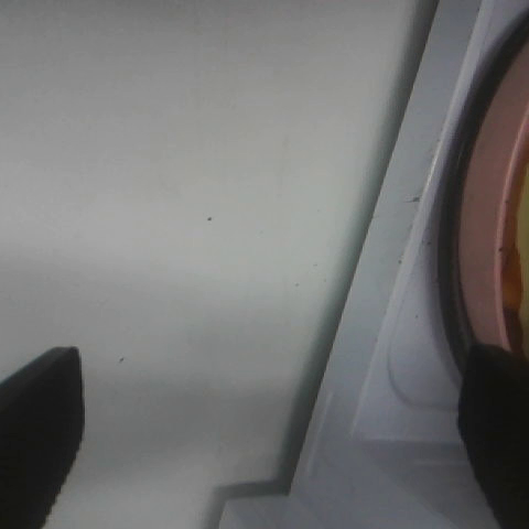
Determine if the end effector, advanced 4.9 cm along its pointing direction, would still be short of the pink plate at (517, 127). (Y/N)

Y

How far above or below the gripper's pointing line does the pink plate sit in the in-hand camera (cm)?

up by 3.8 cm

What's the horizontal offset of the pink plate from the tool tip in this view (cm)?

right by 9.6 cm

